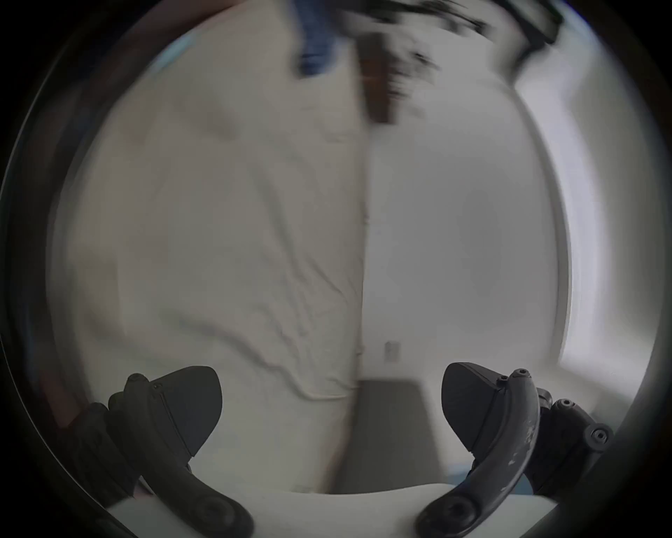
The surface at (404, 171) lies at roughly 57in from the camera.
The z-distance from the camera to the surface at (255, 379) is 10in.
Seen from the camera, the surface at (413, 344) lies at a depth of 54in.
